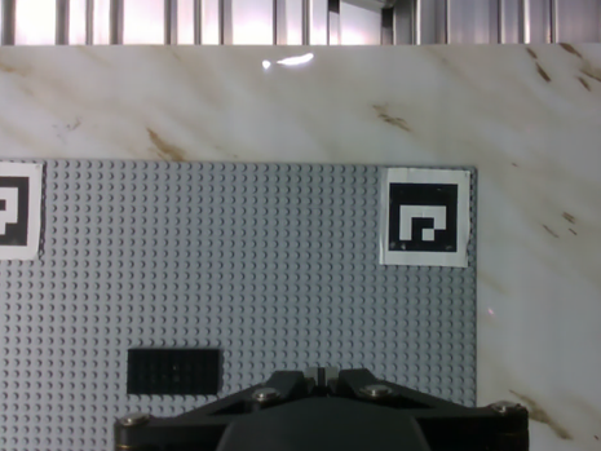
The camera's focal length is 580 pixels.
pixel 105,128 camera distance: 0.44 m
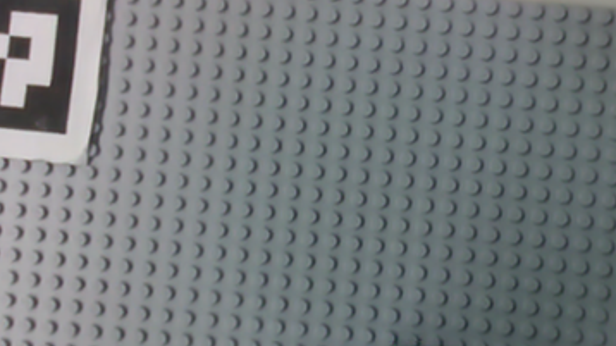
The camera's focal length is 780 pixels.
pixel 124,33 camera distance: 0.29 m
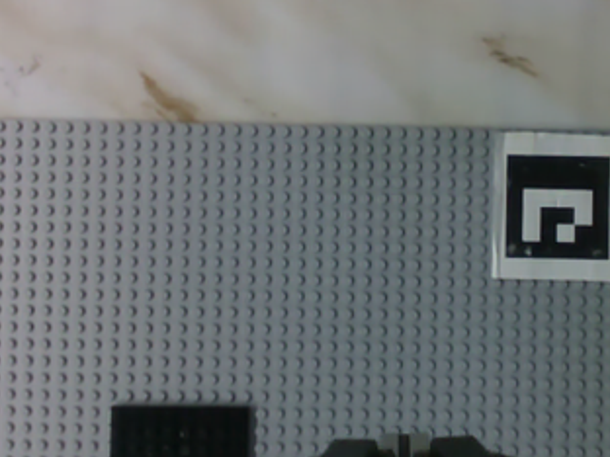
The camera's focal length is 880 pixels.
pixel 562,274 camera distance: 0.41 m
